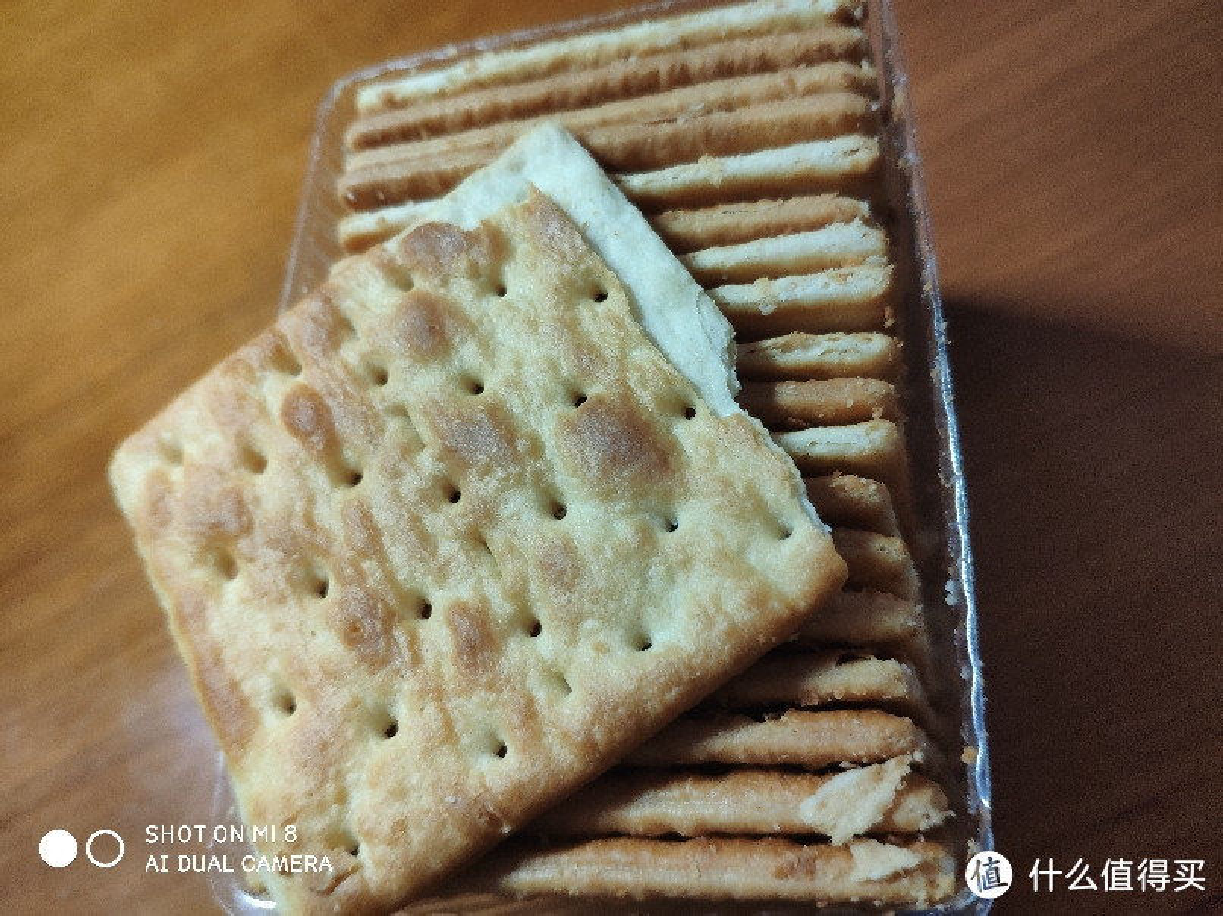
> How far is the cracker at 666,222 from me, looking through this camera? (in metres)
Its depth is about 0.141 meters.
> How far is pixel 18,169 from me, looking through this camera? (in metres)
Its depth is about 0.201 meters.
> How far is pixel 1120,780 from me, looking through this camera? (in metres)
Its depth is about 0.133 meters.
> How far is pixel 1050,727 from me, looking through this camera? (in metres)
Its depth is about 0.137 meters.
